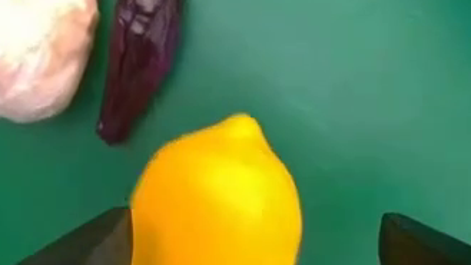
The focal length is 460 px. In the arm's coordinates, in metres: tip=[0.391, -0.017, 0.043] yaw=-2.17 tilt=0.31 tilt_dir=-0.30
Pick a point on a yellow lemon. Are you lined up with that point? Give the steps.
Yellow lemon: pixel (215, 239)
Spot straight below the gripper: (263, 224)
Offset right in the image ≈ -0.011 m
Offset up in the image ≈ -0.004 m
Image right, in the arm's axes = (cos(yaw), sin(yaw)) = (cos(-2.17), sin(-2.17)) = (-0.564, -0.826)
Image up, in the arm's axes = (-sin(yaw), cos(yaw)) = (0.826, -0.564)
Move = offset right × image right + offset up × image up = -0.011 × (-0.564, -0.826) + (-0.004) × (0.826, -0.564) = (0.003, 0.011) m
Target = tip + move = (0.391, -0.017) + (0.003, 0.011) = (0.394, -0.006) m
Distance to move = √(0.003² + 0.011²) = 0.011 m
Lined up (within 0.02 m)? 0.011 < 0.02, so yes
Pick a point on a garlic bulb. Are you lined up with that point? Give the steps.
Garlic bulb: pixel (19, 25)
Spot straight below the gripper: (263, 224)
Offset right in the image ≈ -0.064 m
Offset up in the image ≈ 0.049 m
Image right, in the arm's axes = (cos(yaw), sin(yaw)) = (cos(-2.17), sin(-2.17)) = (-0.564, -0.826)
Image up, in the arm's axes = (-sin(yaw), cos(yaw)) = (0.826, -0.564)
Move = offset right × image right + offset up × image up = -0.064 × (-0.564, -0.826) + 0.049 × (0.826, -0.564) = (0.077, 0.025) m
Target = tip + move = (0.391, -0.017) + (0.077, 0.025) = (0.468, 0.008) m
Distance to move = √(0.077² + 0.025²) = 0.081 m
Lined up (within 0.02 m)? 0.081 ≥ 0.02, so no
